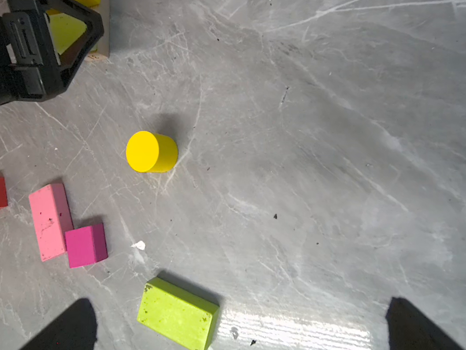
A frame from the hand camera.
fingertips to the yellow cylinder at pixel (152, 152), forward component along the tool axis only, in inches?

5.5 inches

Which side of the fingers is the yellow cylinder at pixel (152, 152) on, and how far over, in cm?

left: 6.5 centimeters

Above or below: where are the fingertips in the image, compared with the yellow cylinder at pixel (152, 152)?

below

